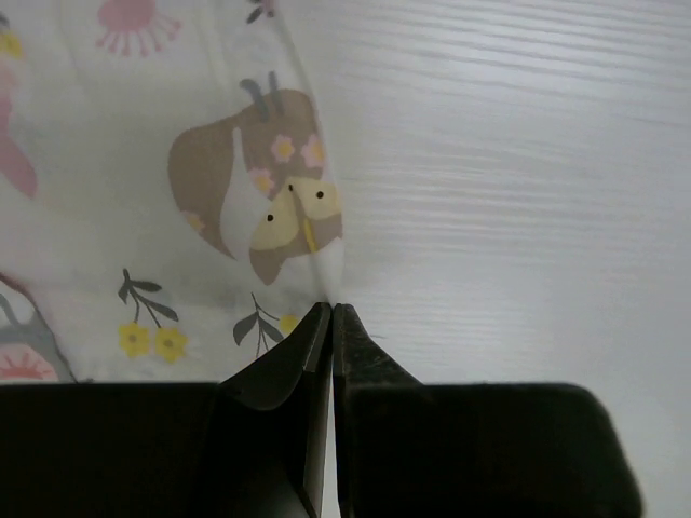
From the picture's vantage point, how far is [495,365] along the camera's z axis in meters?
0.174

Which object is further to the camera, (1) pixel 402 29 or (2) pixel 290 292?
(2) pixel 290 292

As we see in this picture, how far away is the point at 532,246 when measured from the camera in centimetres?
15.6

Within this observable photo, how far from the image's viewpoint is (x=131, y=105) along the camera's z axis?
0.132m

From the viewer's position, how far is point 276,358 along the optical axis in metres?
0.093

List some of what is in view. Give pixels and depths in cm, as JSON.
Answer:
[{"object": "white cloth mat", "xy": [162, 162], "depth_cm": 13.8}]

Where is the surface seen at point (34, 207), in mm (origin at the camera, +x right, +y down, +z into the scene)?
(-110, -20, 146)

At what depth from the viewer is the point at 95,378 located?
169 millimetres

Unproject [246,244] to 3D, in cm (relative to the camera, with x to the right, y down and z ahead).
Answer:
(-3.5, -0.7, 14.7)

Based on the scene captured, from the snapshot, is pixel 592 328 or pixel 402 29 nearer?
pixel 402 29

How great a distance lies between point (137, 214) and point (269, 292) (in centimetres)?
5.3

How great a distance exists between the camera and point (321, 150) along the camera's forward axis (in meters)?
0.138

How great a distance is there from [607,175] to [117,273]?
0.178 m

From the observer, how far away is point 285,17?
0.126 meters

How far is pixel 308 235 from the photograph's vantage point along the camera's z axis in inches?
5.75

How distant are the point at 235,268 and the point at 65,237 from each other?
62mm

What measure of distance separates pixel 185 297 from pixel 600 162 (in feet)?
0.509
